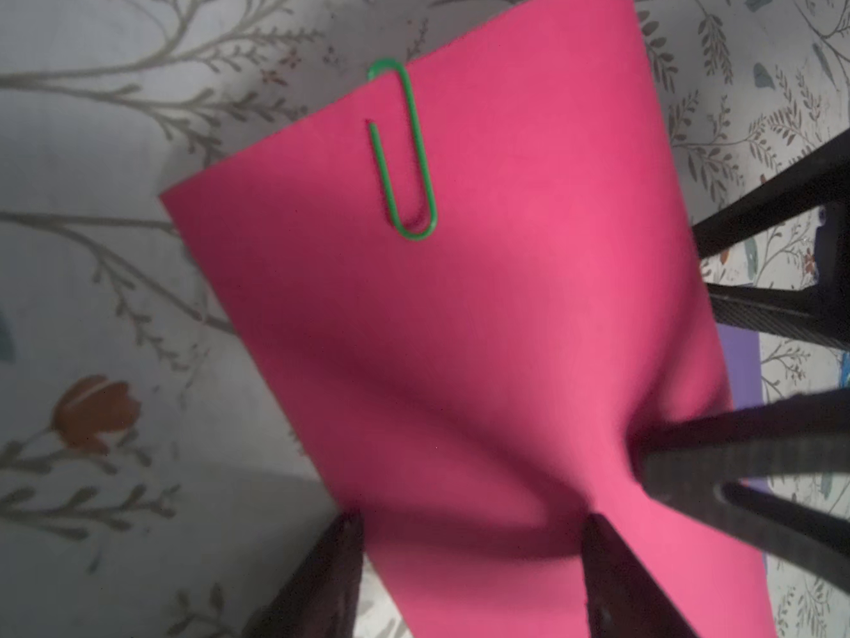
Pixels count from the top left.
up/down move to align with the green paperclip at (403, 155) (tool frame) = Up: 2.9 in.
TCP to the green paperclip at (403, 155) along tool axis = 0.8 in.
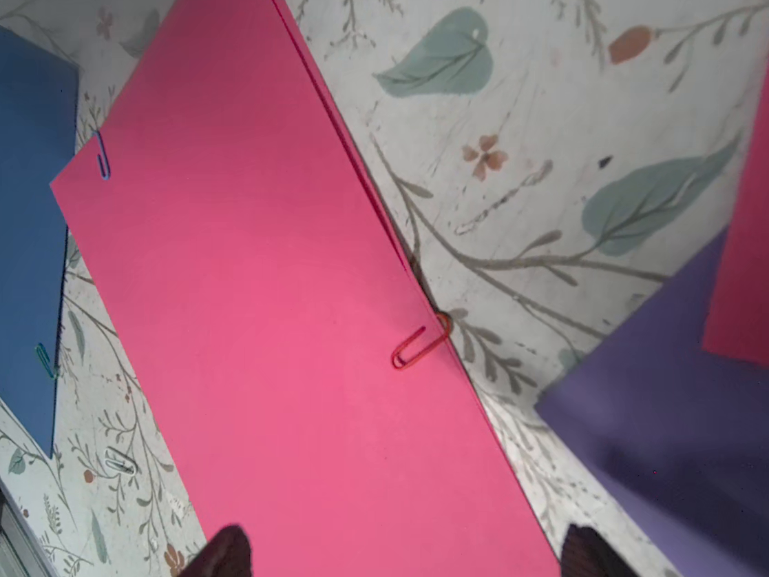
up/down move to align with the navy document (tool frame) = Up: 0.5 in.
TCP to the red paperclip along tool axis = 2.0 in.
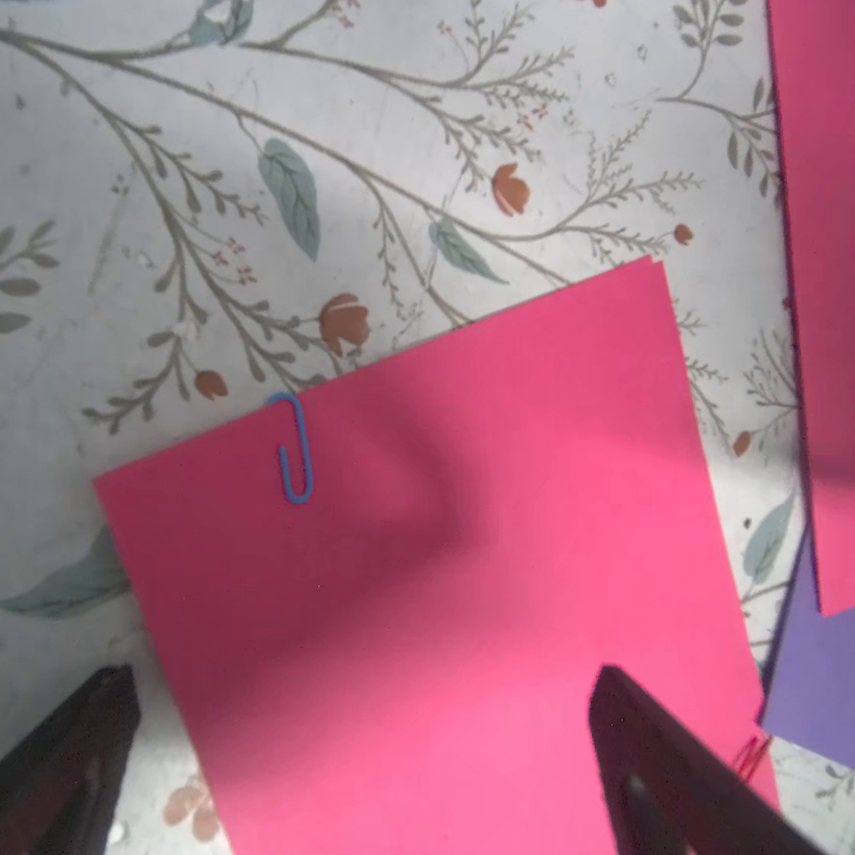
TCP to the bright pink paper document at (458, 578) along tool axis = 1.2 in.
